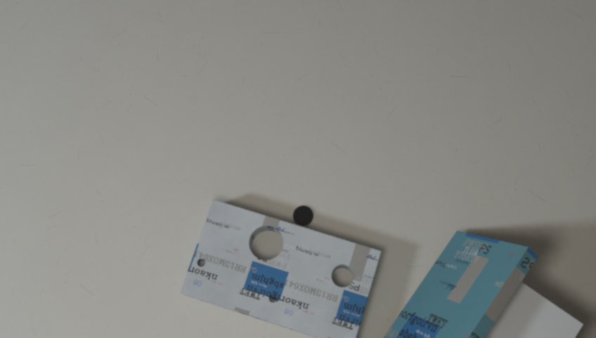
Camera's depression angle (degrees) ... 75
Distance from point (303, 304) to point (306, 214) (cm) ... 9.1
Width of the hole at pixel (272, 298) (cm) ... 0.7
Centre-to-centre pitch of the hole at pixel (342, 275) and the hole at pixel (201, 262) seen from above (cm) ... 13.1
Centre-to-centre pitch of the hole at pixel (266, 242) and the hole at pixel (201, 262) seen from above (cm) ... 6.3
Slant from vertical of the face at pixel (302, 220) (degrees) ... 90
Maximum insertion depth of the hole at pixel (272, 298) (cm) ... 1.4
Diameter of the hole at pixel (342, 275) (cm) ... 2.1
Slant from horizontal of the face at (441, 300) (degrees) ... 61
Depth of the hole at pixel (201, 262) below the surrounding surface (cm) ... 1.4
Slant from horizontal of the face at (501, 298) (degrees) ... 29
